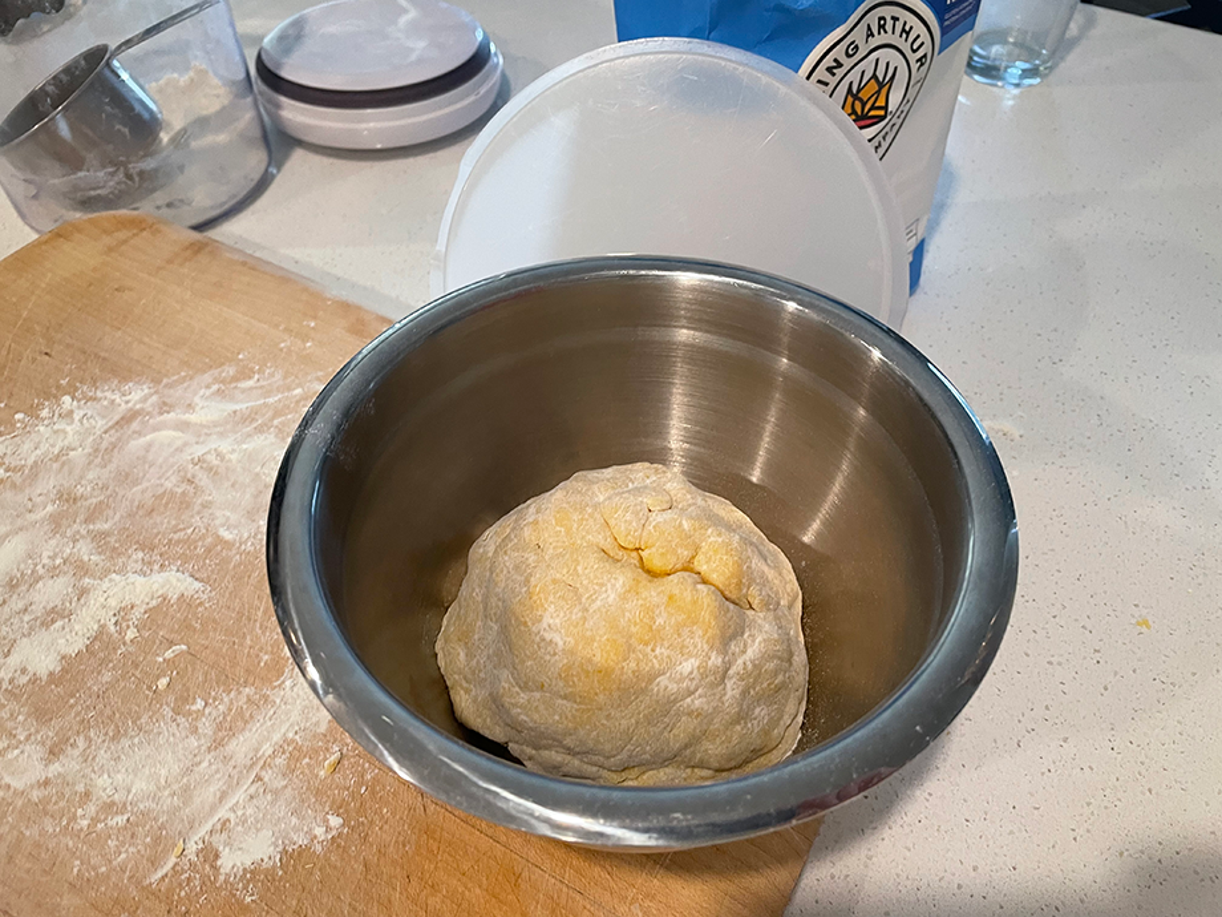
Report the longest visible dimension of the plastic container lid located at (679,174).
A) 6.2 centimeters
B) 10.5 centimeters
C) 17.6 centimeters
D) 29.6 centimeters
C) 17.6 centimeters
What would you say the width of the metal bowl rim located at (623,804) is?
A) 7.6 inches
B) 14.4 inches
A) 7.6 inches
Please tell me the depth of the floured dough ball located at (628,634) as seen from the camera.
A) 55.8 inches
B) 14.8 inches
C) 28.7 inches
B) 14.8 inches
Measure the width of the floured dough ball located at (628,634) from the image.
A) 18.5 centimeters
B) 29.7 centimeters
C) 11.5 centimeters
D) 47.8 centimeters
C) 11.5 centimeters
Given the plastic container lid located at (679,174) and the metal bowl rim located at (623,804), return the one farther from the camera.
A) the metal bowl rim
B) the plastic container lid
B) the plastic container lid
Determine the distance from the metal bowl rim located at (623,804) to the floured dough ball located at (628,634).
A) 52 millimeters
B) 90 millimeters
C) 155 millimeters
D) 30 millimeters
B) 90 millimeters
